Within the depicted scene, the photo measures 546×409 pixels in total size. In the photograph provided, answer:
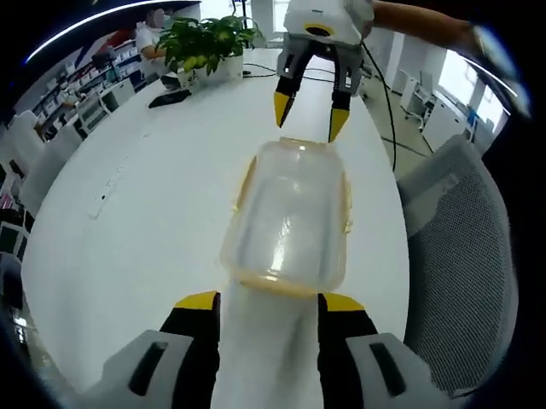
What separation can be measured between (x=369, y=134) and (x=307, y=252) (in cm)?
34.9

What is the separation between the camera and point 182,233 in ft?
0.751

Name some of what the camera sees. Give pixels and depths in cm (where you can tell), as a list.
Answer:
- mesh chair (456, 247)
- potted plant (205, 38)
- container (290, 217): 24.3 cm
- white table (145, 213): 24.5 cm

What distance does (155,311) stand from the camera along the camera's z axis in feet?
0.554

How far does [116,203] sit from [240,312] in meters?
0.304

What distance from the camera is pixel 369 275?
0.650 feet

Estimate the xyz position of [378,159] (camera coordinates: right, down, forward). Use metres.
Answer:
(0.226, -0.106, 0.317)

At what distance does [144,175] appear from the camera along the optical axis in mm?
290

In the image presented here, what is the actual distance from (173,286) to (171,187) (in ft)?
0.545

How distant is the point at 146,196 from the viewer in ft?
0.864

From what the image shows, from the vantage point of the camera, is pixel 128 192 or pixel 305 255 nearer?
pixel 305 255

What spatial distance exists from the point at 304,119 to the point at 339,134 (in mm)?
89

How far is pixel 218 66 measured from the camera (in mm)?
478

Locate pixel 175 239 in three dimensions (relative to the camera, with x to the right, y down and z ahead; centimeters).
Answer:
(-13.0, 4.0, 22.3)

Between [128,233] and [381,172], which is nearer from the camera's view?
[128,233]

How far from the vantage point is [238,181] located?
0.907 feet

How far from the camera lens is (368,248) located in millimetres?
218

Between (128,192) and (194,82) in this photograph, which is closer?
(128,192)
